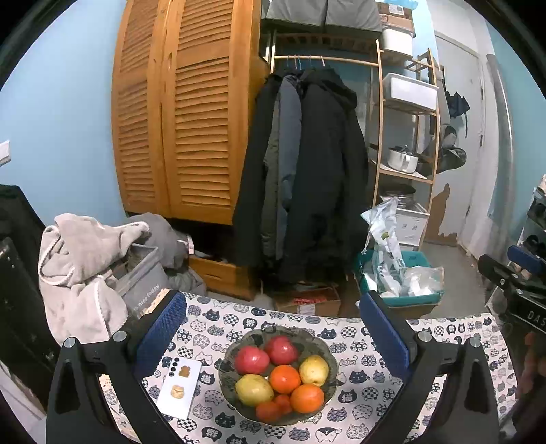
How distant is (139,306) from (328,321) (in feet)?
1.729

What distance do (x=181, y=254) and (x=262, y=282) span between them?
435 mm

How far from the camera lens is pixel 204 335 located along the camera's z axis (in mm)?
464

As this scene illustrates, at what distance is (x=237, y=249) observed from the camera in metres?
0.780

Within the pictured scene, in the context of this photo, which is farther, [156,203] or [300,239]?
[156,203]

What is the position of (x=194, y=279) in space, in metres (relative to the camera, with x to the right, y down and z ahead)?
(-0.382, 0.242, 0.970)

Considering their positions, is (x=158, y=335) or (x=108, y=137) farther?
(x=108, y=137)

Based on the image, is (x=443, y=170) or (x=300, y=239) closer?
(x=300, y=239)

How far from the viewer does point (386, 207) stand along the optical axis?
65.4 centimetres

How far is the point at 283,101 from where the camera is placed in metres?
0.587

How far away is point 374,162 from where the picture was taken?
934 mm

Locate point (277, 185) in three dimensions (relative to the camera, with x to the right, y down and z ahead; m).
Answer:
(0.018, -0.141, 0.643)

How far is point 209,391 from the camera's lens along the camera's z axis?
338 mm

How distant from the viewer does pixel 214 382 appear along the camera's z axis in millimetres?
362

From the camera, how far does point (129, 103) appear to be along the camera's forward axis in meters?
0.680

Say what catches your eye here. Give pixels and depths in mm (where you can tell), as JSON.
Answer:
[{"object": "white phone", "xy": [180, 386], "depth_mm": 326}, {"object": "cat-print cloth", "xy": [358, 376], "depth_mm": 345}, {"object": "teal crate", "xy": [413, 263]}, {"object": "slatted wooden wardrobe", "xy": [181, 130], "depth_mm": 707}, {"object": "dark bowl", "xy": [326, 347], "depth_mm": 396}, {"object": "shelf rack", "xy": [406, 137], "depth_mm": 892}]

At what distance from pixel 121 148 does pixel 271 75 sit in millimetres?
798

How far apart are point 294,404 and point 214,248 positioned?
893 millimetres
